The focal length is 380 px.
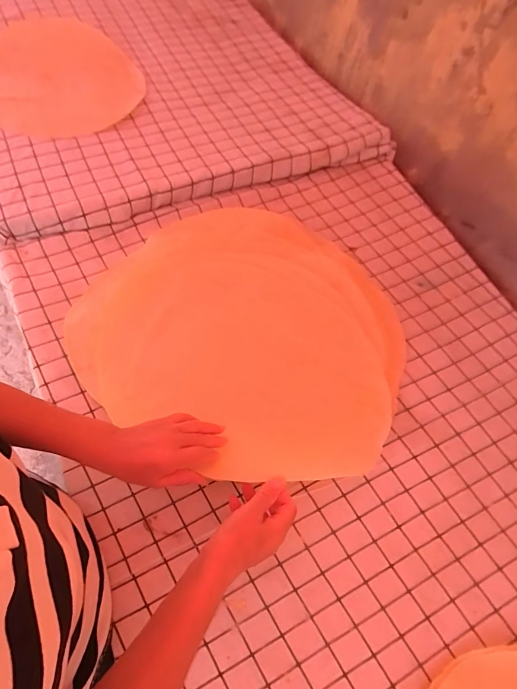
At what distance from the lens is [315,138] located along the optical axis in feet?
2.840

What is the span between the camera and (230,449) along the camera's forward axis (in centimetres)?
45.7

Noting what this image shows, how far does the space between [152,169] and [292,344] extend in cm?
43.2

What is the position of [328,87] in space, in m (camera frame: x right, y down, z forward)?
(0.137, -0.549, 1.003)

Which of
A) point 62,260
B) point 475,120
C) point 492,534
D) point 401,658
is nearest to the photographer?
point 401,658

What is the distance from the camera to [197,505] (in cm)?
46.2

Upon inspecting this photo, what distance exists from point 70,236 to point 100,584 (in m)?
0.564

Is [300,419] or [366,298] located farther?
[366,298]

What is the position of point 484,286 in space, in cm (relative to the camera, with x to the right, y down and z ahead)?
(38.5, -8.4, 77.3)

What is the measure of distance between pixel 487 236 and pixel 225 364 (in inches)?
23.66

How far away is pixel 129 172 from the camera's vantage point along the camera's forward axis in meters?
0.730

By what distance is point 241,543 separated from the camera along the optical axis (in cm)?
33.3

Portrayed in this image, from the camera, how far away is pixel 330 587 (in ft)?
1.459

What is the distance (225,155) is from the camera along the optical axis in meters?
0.793

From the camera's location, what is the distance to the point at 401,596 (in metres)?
0.455

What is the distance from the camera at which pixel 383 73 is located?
0.968 metres

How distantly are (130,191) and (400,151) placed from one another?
23.51 inches

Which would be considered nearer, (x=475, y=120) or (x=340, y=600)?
(x=340, y=600)

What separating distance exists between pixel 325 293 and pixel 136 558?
0.476 metres

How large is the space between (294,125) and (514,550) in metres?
0.840

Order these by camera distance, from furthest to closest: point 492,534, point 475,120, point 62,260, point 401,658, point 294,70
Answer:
point 294,70 → point 475,120 → point 62,260 → point 492,534 → point 401,658

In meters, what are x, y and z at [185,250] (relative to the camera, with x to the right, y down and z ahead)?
(-0.132, -0.147, 0.667)

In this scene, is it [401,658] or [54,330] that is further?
[54,330]
